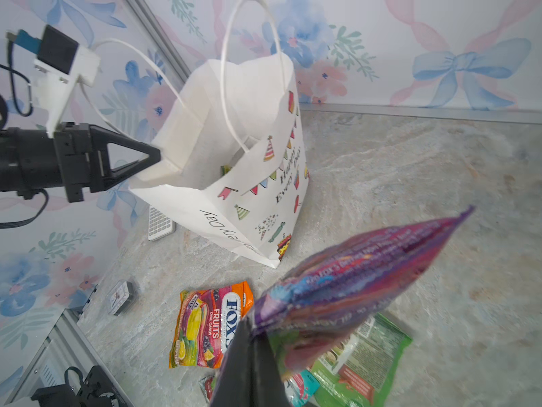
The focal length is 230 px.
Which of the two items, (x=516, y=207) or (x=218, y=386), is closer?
(x=218, y=386)

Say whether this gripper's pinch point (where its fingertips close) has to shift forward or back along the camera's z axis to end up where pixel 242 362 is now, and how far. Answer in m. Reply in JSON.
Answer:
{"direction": "back", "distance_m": 0.025}

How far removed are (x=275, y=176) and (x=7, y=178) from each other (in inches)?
10.53

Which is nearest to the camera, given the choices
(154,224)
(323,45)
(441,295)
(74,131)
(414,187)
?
(74,131)

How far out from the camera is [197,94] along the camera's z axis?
0.323 meters

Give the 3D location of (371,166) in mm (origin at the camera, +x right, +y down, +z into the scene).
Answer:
(195, -68, 467)

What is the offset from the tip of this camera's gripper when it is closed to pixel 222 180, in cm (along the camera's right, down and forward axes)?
(-4.1, -7.2, 13.3)

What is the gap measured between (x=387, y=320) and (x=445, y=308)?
79 mm

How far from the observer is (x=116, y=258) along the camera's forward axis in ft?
1.956

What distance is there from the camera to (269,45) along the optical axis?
1.729 feet

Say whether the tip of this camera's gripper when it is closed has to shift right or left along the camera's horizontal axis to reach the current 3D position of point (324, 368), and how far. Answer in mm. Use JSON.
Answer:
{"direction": "right", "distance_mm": 86}

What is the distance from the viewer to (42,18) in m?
0.425

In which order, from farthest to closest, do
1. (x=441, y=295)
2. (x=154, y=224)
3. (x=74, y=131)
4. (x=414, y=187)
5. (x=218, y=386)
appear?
(x=154, y=224), (x=414, y=187), (x=441, y=295), (x=74, y=131), (x=218, y=386)

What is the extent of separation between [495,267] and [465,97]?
11.62 inches

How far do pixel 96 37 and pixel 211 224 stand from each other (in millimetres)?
564

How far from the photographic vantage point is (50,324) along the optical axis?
56.0 cm

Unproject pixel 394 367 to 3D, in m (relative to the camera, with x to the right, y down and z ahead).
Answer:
(0.166, 0.209, 0.325)

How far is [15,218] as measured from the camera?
44.9 cm

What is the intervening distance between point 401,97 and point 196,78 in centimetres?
42.6

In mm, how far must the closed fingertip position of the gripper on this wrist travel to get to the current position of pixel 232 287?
360

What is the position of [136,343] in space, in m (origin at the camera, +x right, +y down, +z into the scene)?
(-0.292, 0.284, 0.469)

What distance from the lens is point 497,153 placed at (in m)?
0.406

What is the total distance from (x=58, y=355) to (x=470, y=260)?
879 mm

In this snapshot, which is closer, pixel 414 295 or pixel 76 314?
pixel 414 295

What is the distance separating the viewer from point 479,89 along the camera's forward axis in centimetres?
43.8

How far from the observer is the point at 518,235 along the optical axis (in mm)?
353
